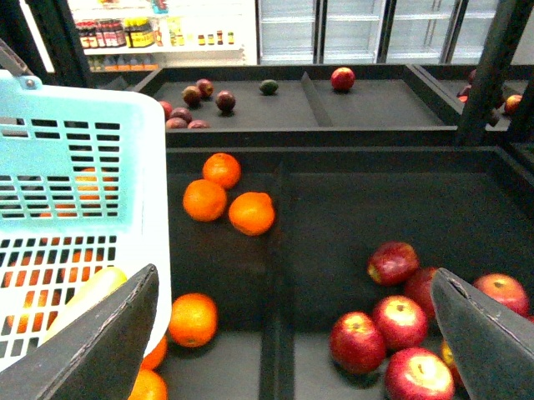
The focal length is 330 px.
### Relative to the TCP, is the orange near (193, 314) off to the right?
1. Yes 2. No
2. No

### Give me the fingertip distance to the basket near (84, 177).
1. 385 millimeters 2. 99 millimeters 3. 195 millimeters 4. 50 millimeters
1. 385 millimeters

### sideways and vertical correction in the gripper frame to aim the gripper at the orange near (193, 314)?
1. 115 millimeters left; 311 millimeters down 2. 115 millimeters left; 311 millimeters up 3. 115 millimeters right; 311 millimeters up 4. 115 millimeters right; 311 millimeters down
1. 115 millimeters left; 311 millimeters down

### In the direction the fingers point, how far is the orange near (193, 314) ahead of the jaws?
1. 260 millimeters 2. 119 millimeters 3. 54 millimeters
1. 260 millimeters

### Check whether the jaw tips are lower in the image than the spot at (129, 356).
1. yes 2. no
2. no

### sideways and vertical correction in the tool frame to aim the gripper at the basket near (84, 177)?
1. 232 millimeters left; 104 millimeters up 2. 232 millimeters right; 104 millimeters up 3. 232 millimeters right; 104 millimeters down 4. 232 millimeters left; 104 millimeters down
4. 232 millimeters left; 104 millimeters down

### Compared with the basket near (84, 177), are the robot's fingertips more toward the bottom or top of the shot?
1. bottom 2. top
1. bottom

